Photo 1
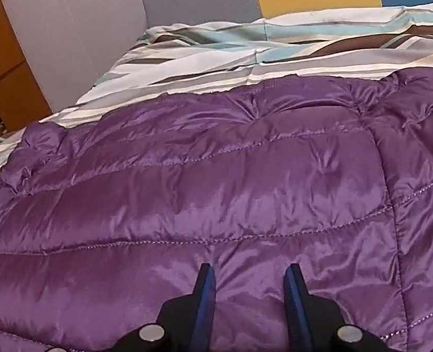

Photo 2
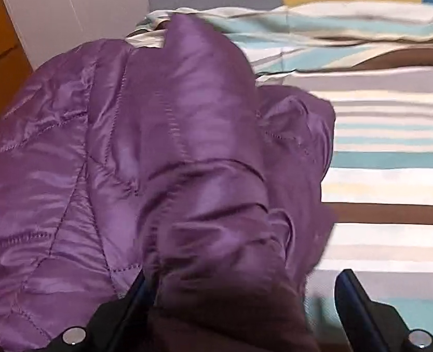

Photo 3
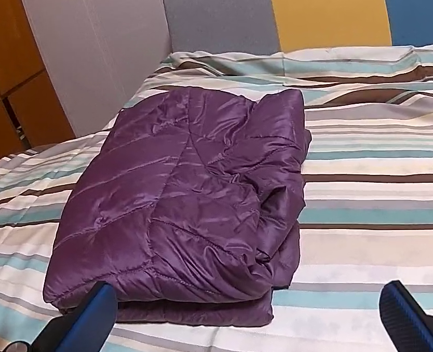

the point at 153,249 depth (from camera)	8.9 in
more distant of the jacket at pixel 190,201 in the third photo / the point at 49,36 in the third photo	the point at 49,36 in the third photo
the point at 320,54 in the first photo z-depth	18.0 in
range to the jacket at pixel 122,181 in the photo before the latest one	5.4 in
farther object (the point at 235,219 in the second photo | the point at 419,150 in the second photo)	the point at 419,150 in the second photo
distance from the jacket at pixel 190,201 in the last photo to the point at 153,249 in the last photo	1.9 in
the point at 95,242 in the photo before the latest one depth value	5.0 in
